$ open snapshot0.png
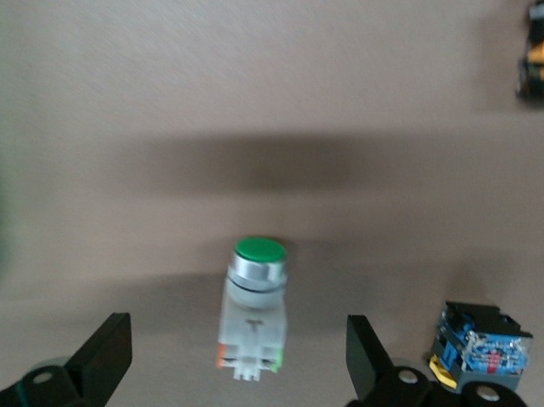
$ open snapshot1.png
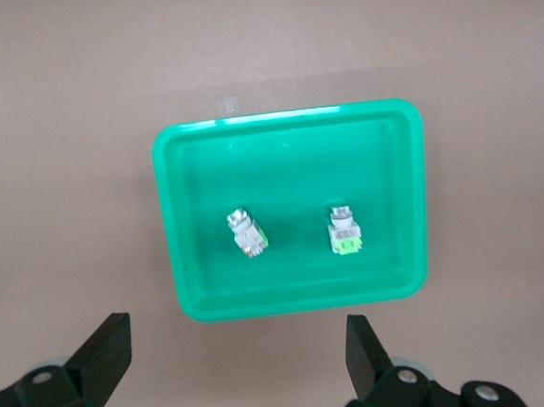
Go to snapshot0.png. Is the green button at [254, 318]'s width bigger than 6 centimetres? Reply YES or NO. NO
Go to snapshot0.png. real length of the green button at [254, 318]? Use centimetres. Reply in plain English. Estimated 7 centimetres.
